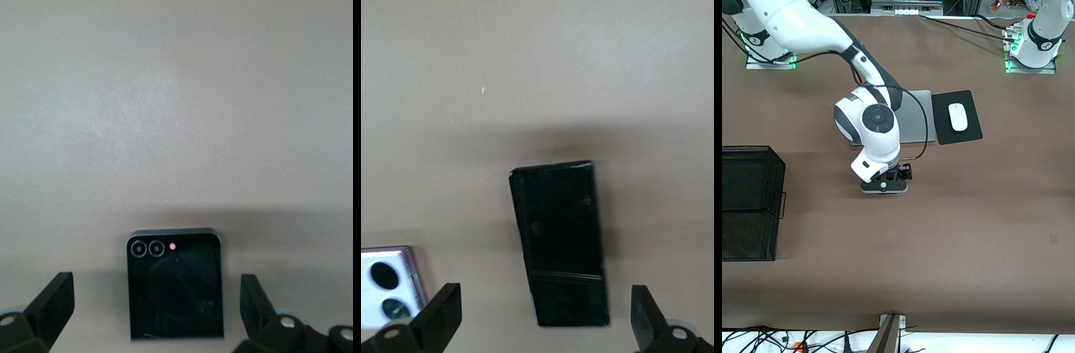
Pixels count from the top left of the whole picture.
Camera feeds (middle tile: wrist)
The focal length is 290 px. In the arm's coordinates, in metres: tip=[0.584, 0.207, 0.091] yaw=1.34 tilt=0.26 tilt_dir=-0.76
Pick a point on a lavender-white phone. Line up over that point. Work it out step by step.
Lavender-white phone: pixel (379, 287)
Going straight down, the gripper lands at: (564, 229)
Gap right in the picture ≈ -0.185 m
Gap up in the picture ≈ -0.072 m
Picture right, in the arm's axes = (cos(yaw), sin(yaw)) = (cos(1.34), sin(1.34)) = (0.229, 0.973)
Picture up, in the arm's axes = (-sin(yaw), cos(yaw)) = (-0.973, 0.229)
Move = gap right × picture right + gap up × picture up = -0.185 × (0.229, 0.973) + (-0.072) × (-0.973, 0.229) = (0.028, -0.196) m
New position = tip + move = (0.584, 0.207) + (0.028, -0.196) = (0.612, 0.011) m
Distance to move = √(0.028² + (-0.196)²) = 0.198 m
Lined up already (within 0.02 m)? 0.198 ≥ 0.02, so no
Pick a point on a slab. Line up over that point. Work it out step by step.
Slab: pixel (559, 238)
Going straight down, the gripper lands at: (564, 229)
Gap right in the picture ≈ -0.004 m
Gap up in the picture ≈ -0.009 m
Picture right, in the arm's axes = (cos(yaw), sin(yaw)) = (cos(1.34), sin(1.34)) = (0.229, 0.973)
Picture up, in the arm's axes = (-sin(yaw), cos(yaw)) = (-0.973, 0.229)
Move = gap right × picture right + gap up × picture up = -0.004 × (0.229, 0.973) + (-0.009) × (-0.973, 0.229) = (0.008, -0.006) m
New position = tip + move = (0.584, 0.207) + (0.008, -0.006) = (0.592, 0.201) m
Distance to move = √(0.008² + (-0.006)²) = 0.010 m
Lined up already (within 0.02 m)? 0.010 < 0.02, so yes
